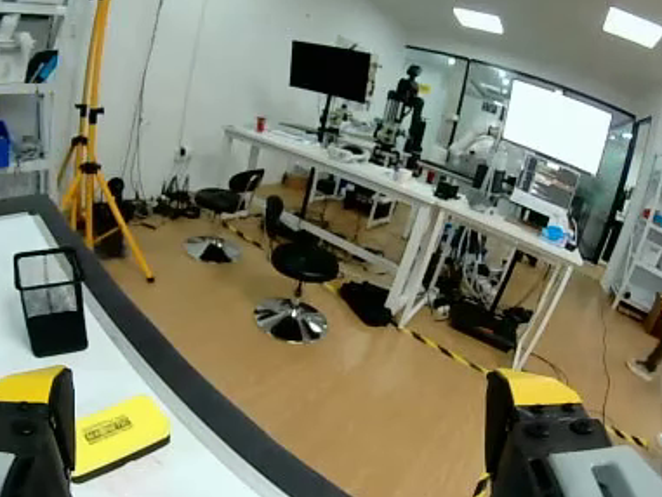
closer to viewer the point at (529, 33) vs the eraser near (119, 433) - The eraser near (119, 433)
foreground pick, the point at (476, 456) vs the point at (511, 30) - The point at (476, 456)
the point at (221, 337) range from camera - 5.2 ft
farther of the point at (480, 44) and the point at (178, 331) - The point at (480, 44)
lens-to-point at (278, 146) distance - 6.9 ft
